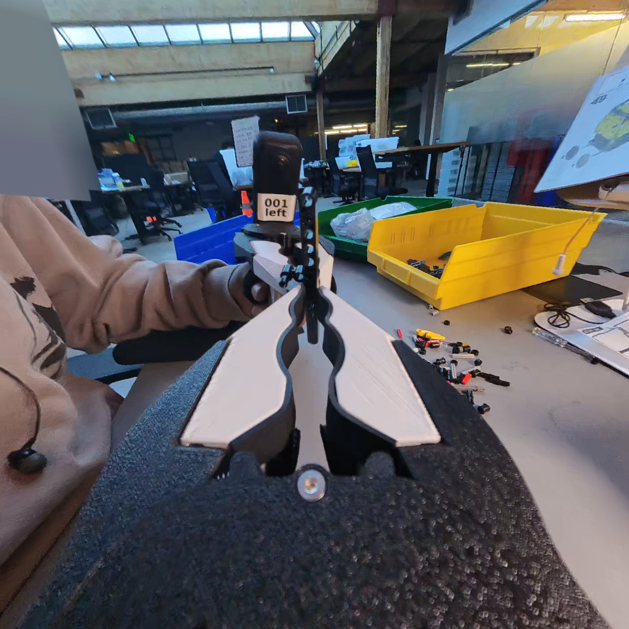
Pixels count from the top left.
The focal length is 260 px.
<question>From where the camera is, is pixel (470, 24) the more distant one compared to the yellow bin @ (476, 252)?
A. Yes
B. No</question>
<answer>A.</answer>
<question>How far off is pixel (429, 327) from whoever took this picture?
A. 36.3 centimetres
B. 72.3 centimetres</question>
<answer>A.</answer>
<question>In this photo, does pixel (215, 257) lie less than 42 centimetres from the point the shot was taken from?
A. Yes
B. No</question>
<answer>B.</answer>
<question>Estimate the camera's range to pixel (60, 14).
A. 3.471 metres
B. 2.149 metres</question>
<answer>A.</answer>
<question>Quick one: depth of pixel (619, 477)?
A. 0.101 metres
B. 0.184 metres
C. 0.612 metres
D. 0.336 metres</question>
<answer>B.</answer>
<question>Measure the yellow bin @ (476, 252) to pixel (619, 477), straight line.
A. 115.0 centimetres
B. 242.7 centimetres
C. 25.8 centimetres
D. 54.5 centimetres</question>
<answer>C.</answer>
